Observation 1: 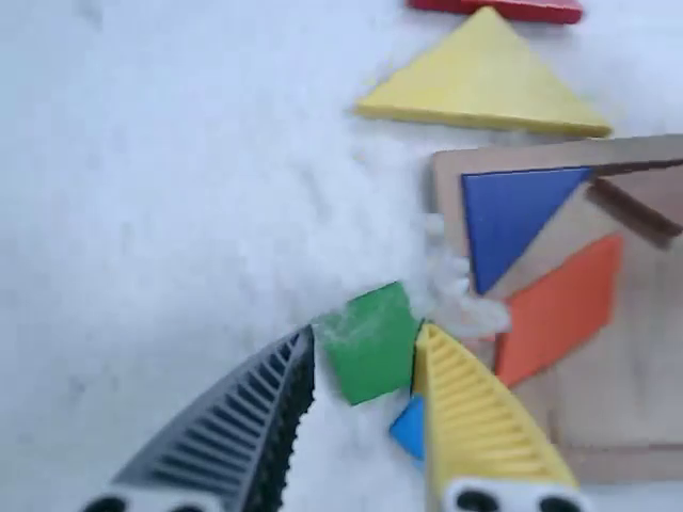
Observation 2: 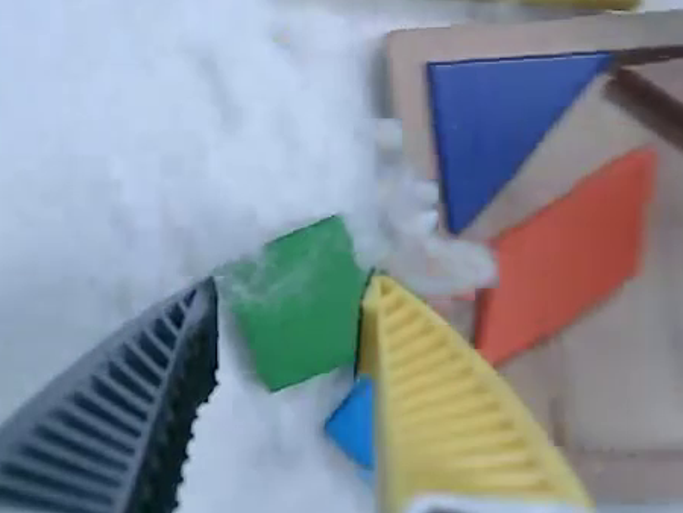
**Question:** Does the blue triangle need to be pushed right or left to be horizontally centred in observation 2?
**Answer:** left

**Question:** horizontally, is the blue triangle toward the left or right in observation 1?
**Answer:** right

